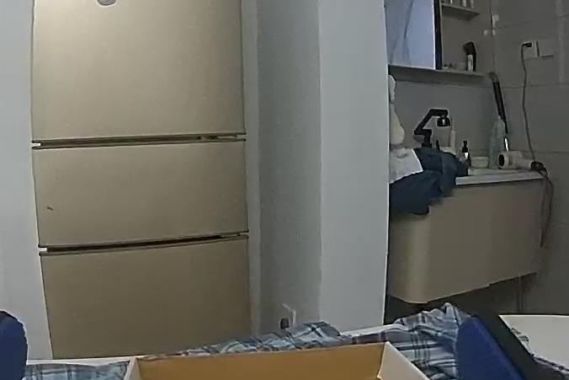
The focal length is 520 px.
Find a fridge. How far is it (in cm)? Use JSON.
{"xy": [137, 12], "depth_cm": 119.4}
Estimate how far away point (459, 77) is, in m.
2.180
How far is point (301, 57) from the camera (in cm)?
156.2
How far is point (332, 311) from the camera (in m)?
1.517
